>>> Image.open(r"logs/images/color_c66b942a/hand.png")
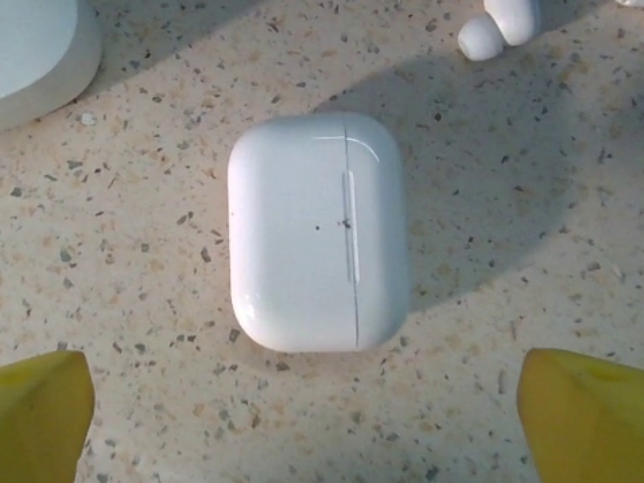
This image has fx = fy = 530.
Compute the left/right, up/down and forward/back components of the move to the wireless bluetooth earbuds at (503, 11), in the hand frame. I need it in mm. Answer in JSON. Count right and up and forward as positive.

{"right_mm": 54, "up_mm": 51, "forward_mm": 79}

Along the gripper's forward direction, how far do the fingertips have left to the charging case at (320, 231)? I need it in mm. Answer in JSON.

{"result_mm": 38}

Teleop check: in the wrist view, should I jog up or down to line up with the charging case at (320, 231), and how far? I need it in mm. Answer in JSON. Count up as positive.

{"up_mm": 7}

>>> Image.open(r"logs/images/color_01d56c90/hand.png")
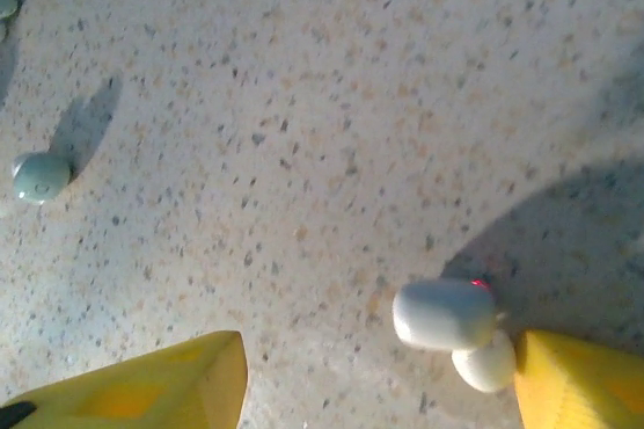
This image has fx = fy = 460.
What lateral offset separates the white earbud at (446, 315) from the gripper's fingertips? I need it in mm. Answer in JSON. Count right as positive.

{"right_mm": 13}

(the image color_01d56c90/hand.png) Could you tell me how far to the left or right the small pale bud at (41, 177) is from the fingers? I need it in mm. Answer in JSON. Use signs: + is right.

{"right_mm": -121}

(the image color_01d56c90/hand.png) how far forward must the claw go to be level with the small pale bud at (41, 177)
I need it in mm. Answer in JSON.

{"result_mm": 78}

